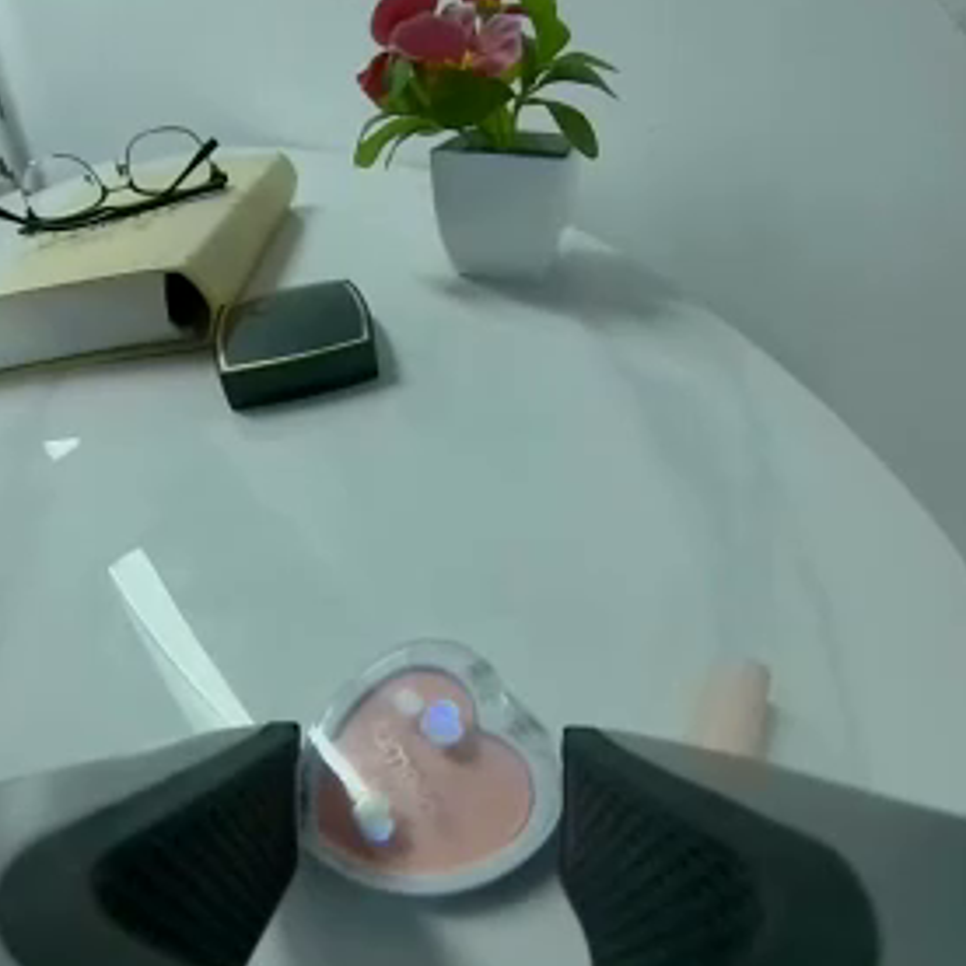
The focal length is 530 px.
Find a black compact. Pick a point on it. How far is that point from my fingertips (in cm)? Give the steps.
Where the fingertips would meet: pixel (389, 717), depth ≈ 10.7 cm
Black compact: pixel (299, 341), depth ≈ 21.0 cm
Ahead = object depth - fingertip depth = 21.0 - 10.7 = 10.3 cm
Right of the fingertips ≈ -4.3 cm
Down from the fingertips ≈ -10.6 cm
Straight-line distance = sqrt(ahead^2 + right^2 + down^2) = sqrt(10.3^2 + (-4.3)^2 + (-10.6)^2) = 15.4 cm
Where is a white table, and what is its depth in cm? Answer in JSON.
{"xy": [701, 435], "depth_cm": 18.8}
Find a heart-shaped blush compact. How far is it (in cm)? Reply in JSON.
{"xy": [428, 796], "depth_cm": 10.3}
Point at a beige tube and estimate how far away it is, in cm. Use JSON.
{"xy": [729, 708], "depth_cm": 11.1}
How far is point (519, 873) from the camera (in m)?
0.10
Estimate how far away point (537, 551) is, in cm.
15.6
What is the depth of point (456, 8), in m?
0.20
